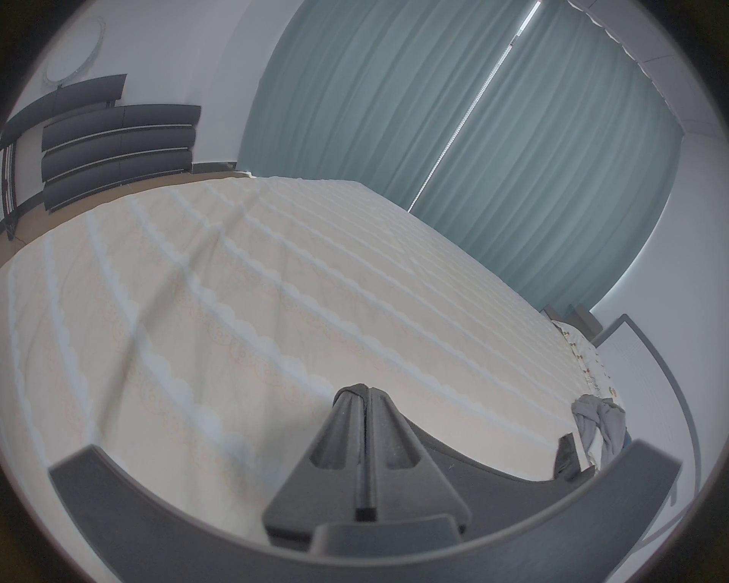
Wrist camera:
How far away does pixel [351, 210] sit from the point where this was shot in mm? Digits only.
559
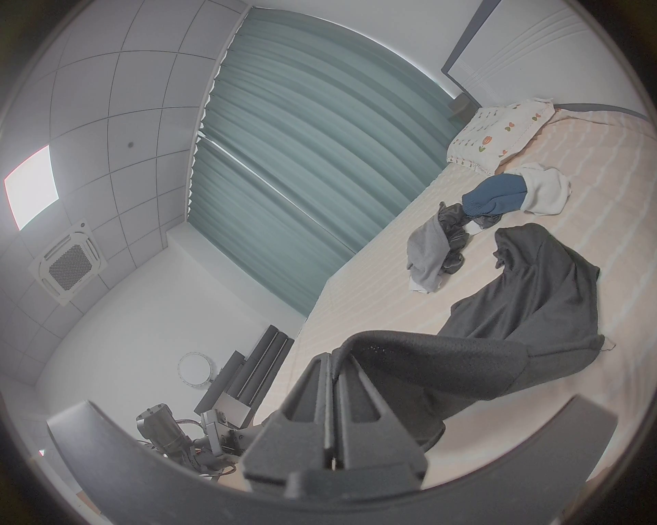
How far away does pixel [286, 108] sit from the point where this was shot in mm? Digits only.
1304
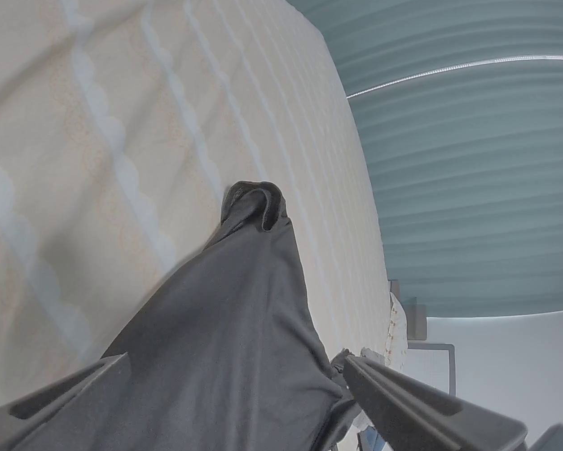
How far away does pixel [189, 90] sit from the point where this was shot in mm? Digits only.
184
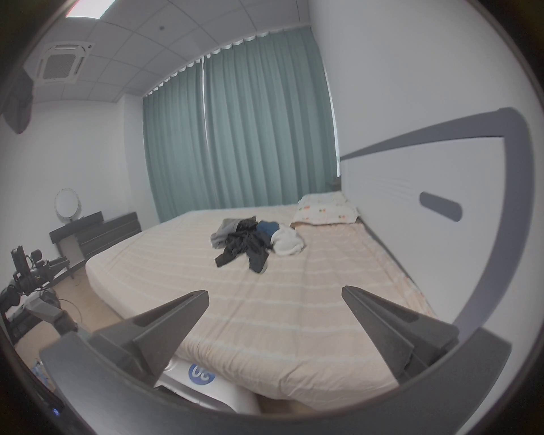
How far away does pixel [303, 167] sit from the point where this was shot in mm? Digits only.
1734
